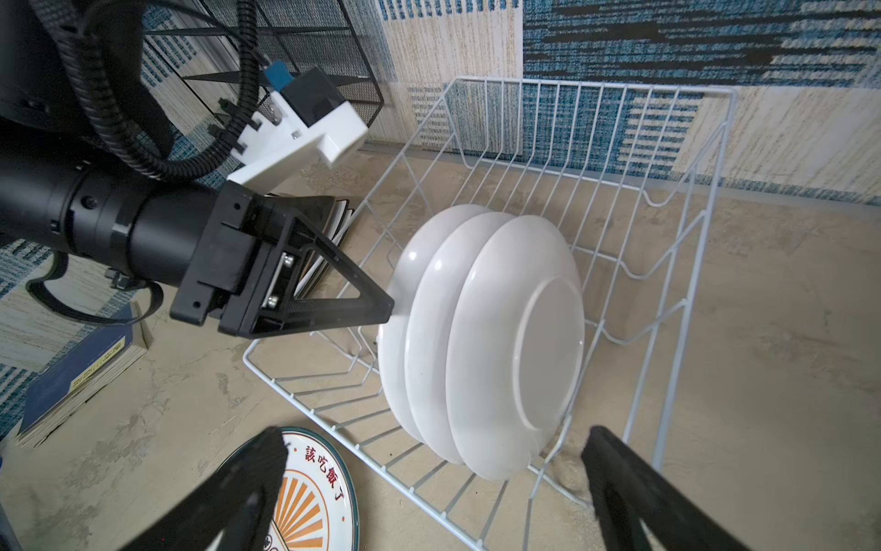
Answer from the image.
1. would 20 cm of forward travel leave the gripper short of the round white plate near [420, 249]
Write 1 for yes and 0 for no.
0
